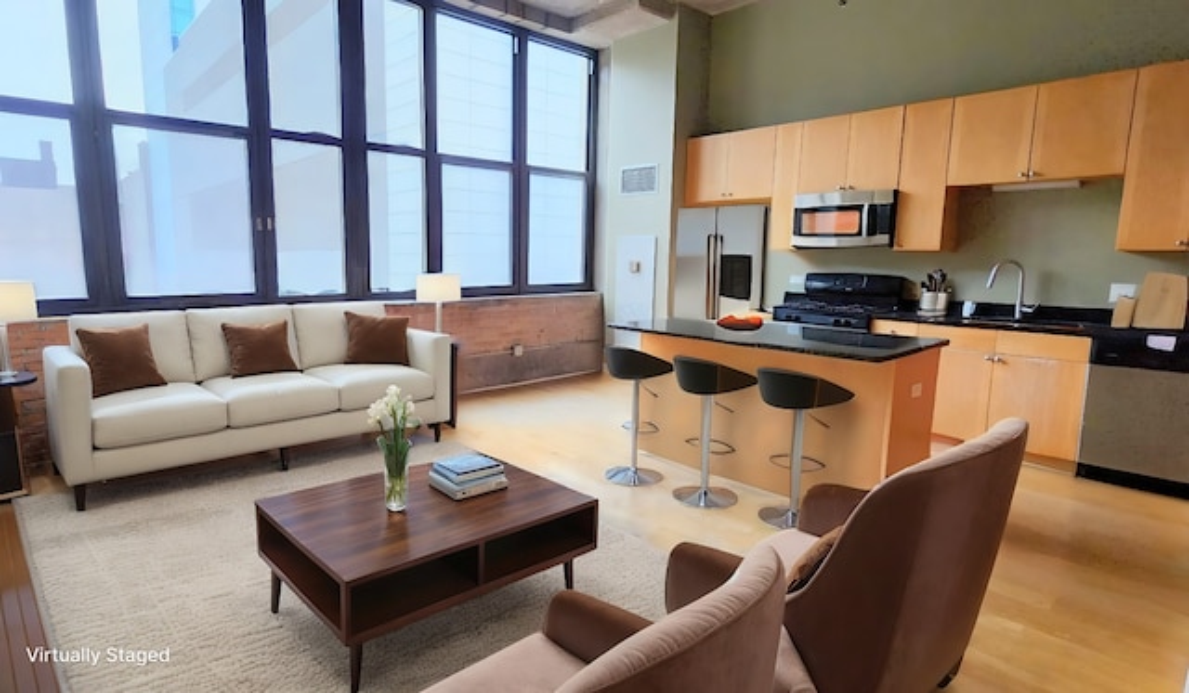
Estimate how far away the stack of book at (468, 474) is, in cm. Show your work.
Endpoints: (430, 484), (504, 466)
Actual size ≈ 30.8 cm
Size in the image = sqrt((504 - 430)^2 + (484 - 466)^2) = 76 px
Focal length ≈ 650 px
Distance from the camera = focal length * actual size / size in the image = 650 * 30.8 / 76 = 263.4 cm
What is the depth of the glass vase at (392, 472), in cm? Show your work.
Endpoints: (392, 431), (402, 512)
Actual size ≈ 29.7 cm
Size in the image = sqrt((402 - 392)^2 + (512 - 431)^2) = 82 px
Distance from the camera = focal length * actual size / size in the image = 650 * 29.7 / 82 = 235.4 cm
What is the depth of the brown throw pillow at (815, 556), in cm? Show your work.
Endpoints: (839, 526), (788, 593)
Actual size ≈ 19.6 cm
Size in the image = sqrt((839 - 788)^2 + (593 - 526)^2) = 84 px
Distance from the camera = focal length * actual size / size in the image = 650 * 19.6 / 84 = 151.7 cm
